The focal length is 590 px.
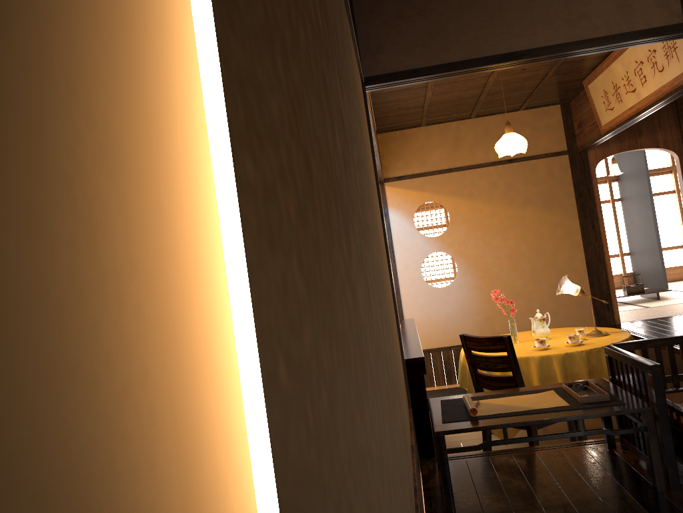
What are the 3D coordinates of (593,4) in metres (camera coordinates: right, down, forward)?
(1.30, -1.21, 3.06)

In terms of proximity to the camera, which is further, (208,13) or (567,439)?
(567,439)

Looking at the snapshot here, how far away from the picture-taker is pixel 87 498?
21 cm

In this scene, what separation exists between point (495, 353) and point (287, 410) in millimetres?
4494

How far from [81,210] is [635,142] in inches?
294

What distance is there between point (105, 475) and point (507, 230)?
6.93 m

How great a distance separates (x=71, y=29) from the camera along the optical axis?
250mm

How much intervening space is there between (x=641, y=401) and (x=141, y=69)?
2.64m

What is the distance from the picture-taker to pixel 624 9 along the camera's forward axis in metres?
3.04

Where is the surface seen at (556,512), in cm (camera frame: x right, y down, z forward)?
(84, 106, 231)

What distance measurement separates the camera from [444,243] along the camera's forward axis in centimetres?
693

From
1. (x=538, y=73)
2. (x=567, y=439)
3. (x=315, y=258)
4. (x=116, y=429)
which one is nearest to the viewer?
(x=116, y=429)

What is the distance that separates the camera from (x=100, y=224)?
0.82ft

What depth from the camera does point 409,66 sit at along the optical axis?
3.14 metres

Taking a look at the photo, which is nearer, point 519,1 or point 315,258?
point 315,258

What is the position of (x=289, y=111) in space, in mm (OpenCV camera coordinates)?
(-36, -89, 413)

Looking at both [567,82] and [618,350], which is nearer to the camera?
[618,350]

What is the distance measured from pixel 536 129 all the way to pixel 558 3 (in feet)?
13.0

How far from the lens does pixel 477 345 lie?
3.79 meters

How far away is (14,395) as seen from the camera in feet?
0.59

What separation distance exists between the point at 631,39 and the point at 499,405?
6.44 ft

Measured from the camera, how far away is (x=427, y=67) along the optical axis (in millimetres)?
3118

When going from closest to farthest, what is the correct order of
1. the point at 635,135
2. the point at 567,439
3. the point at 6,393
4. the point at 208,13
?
the point at 6,393 → the point at 208,13 → the point at 567,439 → the point at 635,135
